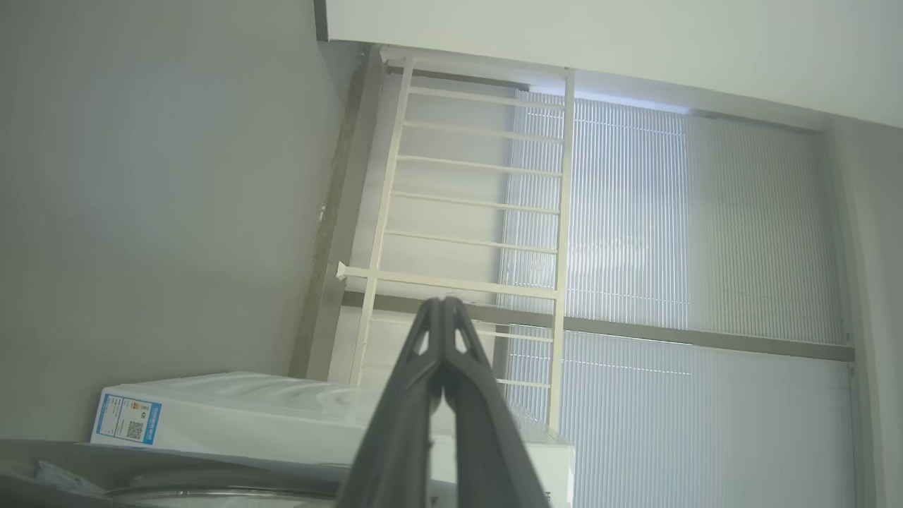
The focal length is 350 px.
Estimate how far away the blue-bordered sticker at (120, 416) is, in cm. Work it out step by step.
Physical span ≈ 9.3 cm
Opposite edges: (100, 412), (156, 425)
Span in the image = sqrt((156 - 100)^2 + (425 - 412)^2) = 57 px
Distance = focal length * physical span / span in the image = 350 * 9.3 / 57 = 57.1 cm
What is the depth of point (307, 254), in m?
1.122
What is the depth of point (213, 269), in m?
0.740
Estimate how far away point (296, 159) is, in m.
1.016
